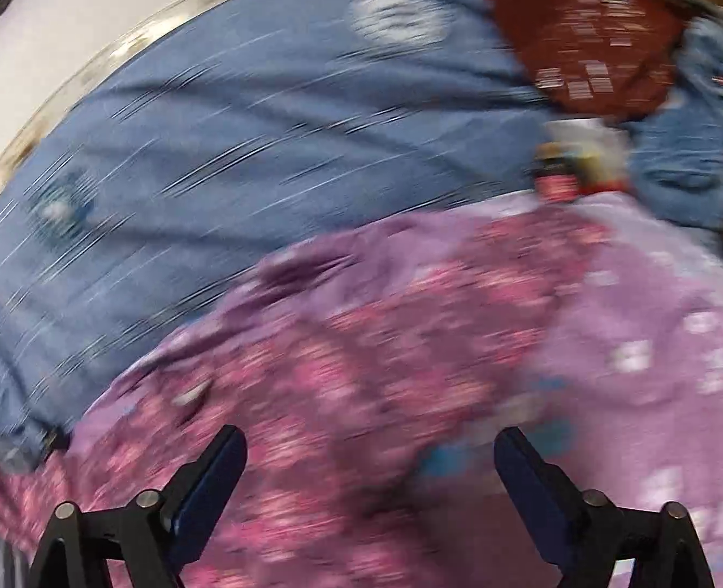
depth from camera for pixel (x=479, y=388)
(Unit: inches) 8.9 inches
depth from camera for pixel (x=415, y=332)
(Unit: inches) 11.3 inches
depth from camera for pixel (x=505, y=455)
(Unit: inches) 3.6 inches
depth from camera for pixel (x=644, y=433)
(Unit: inches) 5.8 inches
